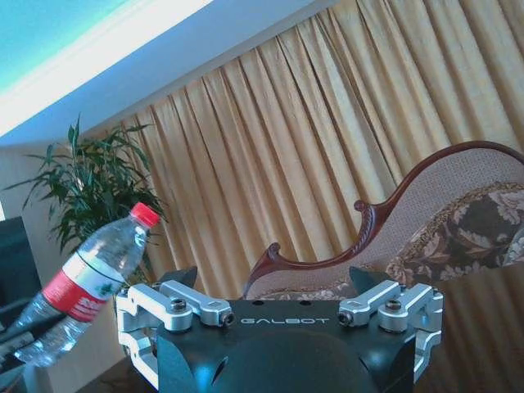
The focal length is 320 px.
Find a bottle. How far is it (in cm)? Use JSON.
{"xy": [83, 283], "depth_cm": 35.2}
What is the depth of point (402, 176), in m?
2.134
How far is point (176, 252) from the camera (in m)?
2.730
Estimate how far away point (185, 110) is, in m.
2.679
